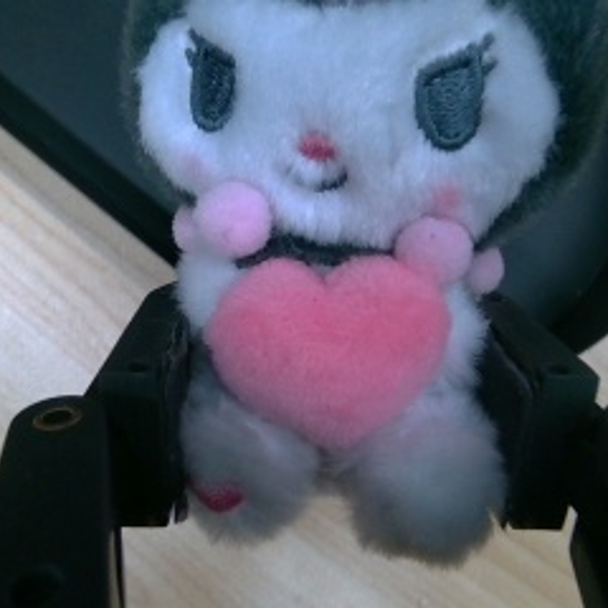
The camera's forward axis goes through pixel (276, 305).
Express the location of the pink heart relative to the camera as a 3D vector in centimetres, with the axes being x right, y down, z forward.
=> (0.5, 0.4, 6.0)
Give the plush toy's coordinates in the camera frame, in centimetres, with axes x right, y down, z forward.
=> (1.0, -2.0, 6.1)
